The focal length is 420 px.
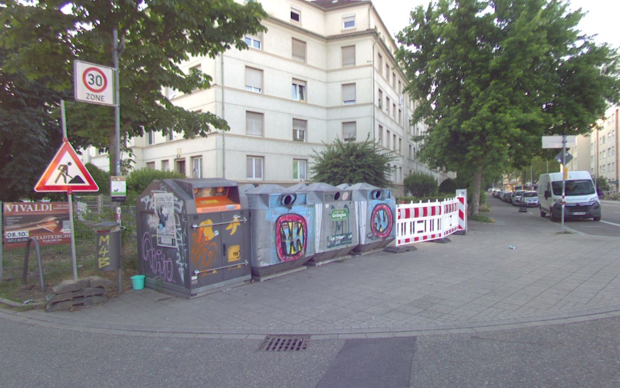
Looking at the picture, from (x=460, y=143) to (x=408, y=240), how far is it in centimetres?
1023

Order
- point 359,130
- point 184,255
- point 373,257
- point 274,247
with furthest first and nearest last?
point 359,130 → point 373,257 → point 274,247 → point 184,255

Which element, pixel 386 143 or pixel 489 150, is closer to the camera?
pixel 489 150

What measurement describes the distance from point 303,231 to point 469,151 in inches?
542

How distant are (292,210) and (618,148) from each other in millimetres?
80781

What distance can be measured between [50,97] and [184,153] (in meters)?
17.4

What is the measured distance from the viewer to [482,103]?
17446 mm

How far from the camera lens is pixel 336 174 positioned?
62.9ft

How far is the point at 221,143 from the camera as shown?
27325 millimetres

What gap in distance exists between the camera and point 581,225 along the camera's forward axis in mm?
17212

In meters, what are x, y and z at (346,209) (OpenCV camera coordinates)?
(0.78, 0.32, 8.86)

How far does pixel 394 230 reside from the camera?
10.2m

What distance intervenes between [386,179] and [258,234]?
43.6 ft

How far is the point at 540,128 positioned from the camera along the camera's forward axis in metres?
16.9

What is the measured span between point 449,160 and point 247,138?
47.4ft

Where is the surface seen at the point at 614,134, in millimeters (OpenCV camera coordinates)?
(52478, -10030, 72268)

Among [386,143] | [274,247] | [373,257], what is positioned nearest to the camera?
[274,247]

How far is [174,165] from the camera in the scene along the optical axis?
3100 cm

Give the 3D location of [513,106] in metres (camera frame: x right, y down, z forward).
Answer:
(8.31, -3.45, 17.13)

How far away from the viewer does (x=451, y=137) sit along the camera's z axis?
18713 mm

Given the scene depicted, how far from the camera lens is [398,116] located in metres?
44.2

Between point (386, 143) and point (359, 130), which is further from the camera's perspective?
point (386, 143)

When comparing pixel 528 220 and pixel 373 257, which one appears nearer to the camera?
pixel 373 257
